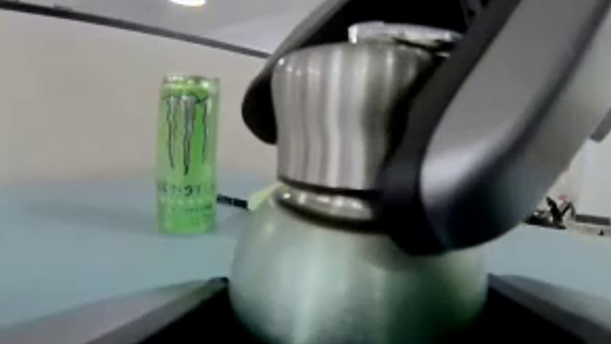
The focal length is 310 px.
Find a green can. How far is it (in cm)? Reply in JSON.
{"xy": [188, 153], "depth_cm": 25.4}
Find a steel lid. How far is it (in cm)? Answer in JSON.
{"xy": [338, 117], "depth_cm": 7.7}
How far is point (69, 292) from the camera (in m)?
0.145
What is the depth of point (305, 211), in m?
0.082
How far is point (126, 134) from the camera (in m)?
0.475
